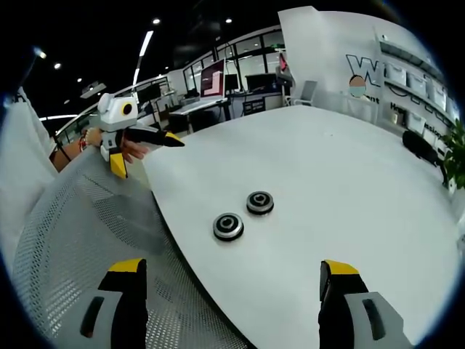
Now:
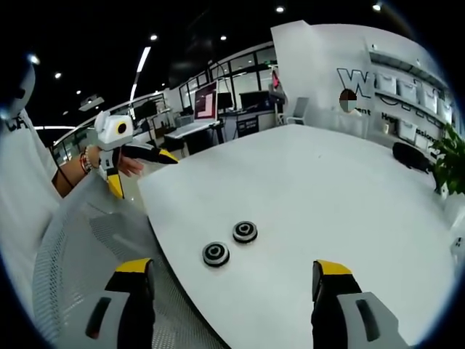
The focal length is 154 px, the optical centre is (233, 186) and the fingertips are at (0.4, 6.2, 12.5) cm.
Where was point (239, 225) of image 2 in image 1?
[253, 195]
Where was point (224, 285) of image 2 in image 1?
[236, 263]
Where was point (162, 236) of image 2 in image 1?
[167, 211]
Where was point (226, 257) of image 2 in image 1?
[239, 230]
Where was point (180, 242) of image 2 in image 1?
[187, 216]
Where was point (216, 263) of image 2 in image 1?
[229, 237]
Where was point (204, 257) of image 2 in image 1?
[215, 230]
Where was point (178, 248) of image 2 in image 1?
[185, 222]
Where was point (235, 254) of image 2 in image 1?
[249, 226]
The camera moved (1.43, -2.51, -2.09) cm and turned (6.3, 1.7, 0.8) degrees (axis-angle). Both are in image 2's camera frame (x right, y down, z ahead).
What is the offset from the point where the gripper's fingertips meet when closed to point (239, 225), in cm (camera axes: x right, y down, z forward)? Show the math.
Match in image 1: (253, 195)
Lens distortion: too large to triangulate
Depth by eye ≈ 26.9 cm
Right of the camera = (x - centre x) * depth / focal length = (239 - 233) * 26.9 / 154 = 1.0 cm
Down from the camera = (y - centre y) * depth / focal length = (225 - 186) * 26.9 / 154 = 6.8 cm
From the fingertips = (right, down, depth) - fingertips = (1.0, 6.8, 26.9) - (0.4, 6.2, 12.5) = (0.6, 0.6, 14.4) cm
Between the fingers? no
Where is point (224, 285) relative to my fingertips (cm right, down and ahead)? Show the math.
Match in image 1: (236, 263)
Lens distortion: too large to triangulate
Depth by eye ≈ 19.2 cm
Right of the camera ≈ -1.3 cm
Down from the camera ≈ 14.3 cm
From the fingertips = (right, down, depth) - fingertips = (-1.3, 14.3, 19.2) - (0.4, 6.2, 12.5) = (-1.7, 8.1, 6.7) cm
Between the fingers? no
